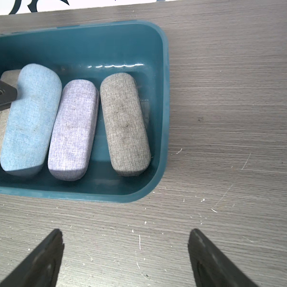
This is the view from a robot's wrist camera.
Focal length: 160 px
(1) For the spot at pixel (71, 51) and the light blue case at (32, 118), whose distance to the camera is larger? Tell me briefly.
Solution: The spot at pixel (71, 51) is more distant.
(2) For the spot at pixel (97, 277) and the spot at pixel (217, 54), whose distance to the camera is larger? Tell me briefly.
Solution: The spot at pixel (217, 54) is more distant.
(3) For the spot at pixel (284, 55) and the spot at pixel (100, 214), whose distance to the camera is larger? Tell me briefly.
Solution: The spot at pixel (284, 55) is more distant.
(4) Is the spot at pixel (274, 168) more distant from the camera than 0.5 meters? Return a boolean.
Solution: False
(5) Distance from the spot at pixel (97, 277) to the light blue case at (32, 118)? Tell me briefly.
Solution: approx 0.227 meters
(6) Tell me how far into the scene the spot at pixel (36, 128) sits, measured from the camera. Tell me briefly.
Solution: Around 0.223 meters.
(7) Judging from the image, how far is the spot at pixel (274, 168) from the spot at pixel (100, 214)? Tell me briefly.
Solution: They're about 0.251 meters apart.
